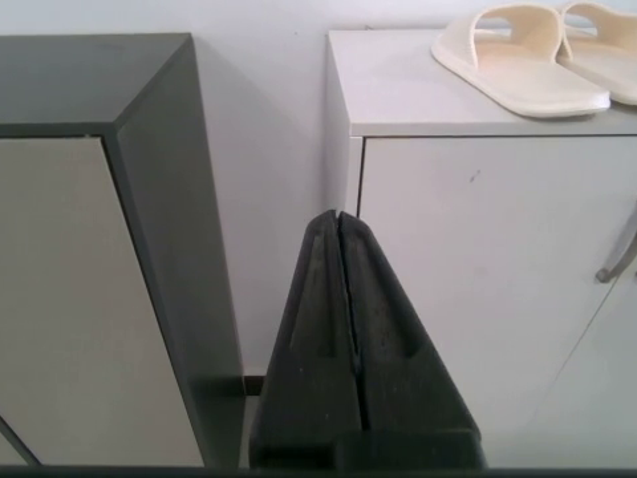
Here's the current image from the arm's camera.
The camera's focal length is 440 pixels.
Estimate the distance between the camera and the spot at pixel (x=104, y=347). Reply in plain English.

Measured from the camera, the spot at pixel (x=104, y=347) is 0.436 metres away.

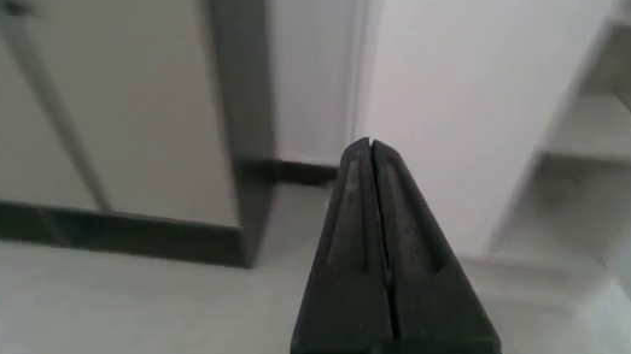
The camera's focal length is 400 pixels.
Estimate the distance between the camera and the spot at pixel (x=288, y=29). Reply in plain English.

Measured from the camera, the spot at pixel (x=288, y=29) is 0.686 metres away.

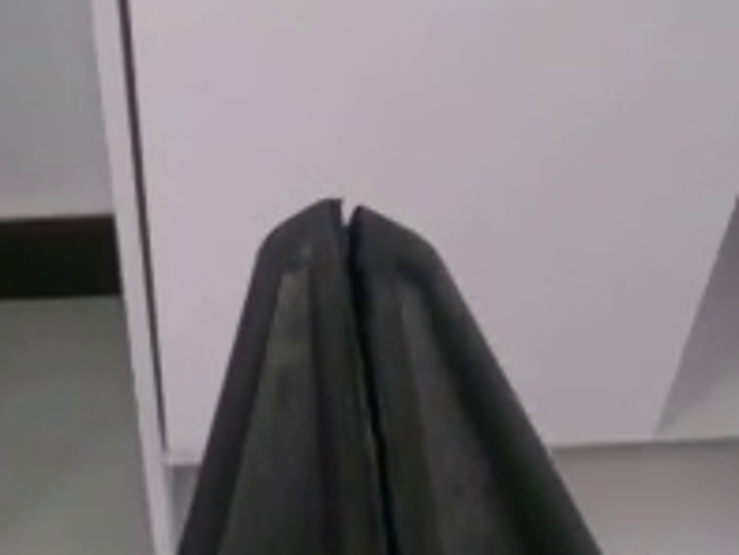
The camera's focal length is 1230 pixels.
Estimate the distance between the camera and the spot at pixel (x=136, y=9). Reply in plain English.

Measured from the camera, the spot at pixel (x=136, y=9) is 0.410 metres away.

